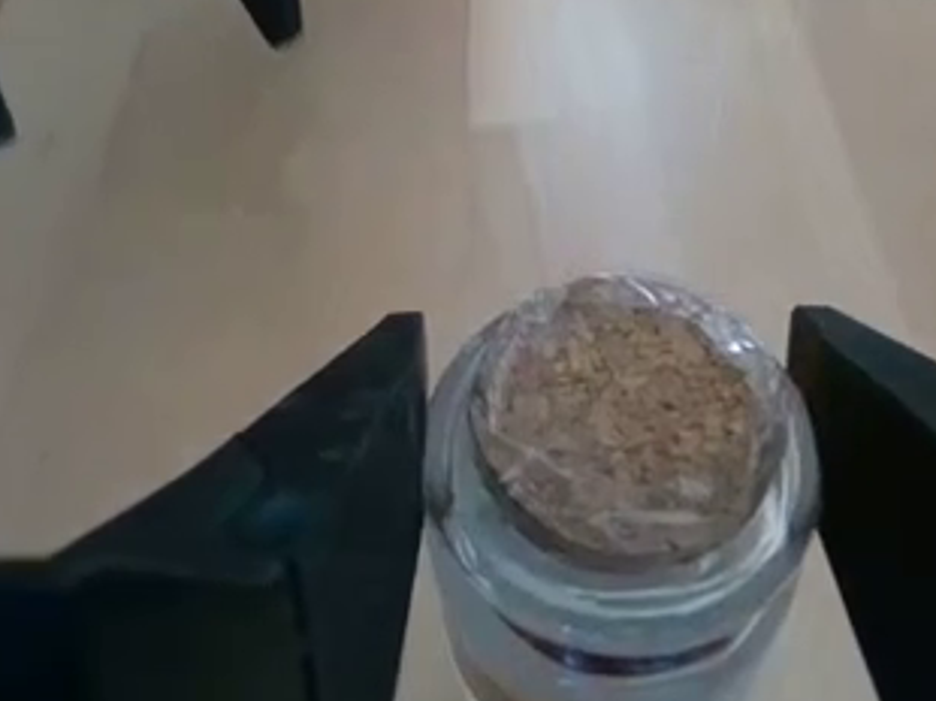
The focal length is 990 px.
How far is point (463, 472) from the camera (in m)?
0.09
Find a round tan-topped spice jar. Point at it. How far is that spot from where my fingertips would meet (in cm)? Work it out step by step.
Where the fingertips would meet: at (603, 372), depth: about 10.9 cm
Round tan-topped spice jar: at (620, 475), depth: about 8.8 cm
Ahead = object depth - fingertip depth = 8.8 - 10.9 = -2.1 cm
Right of the fingertips: about -0.1 cm
Down from the fingertips: about 0.6 cm
Distance = sqrt(ahead^2 + right^2 + down^2) = sqrt((-2.1)^2 + (-0.1)^2 + 0.6^2) = 2.2 cm
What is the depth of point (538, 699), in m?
0.09
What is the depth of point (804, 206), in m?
0.23
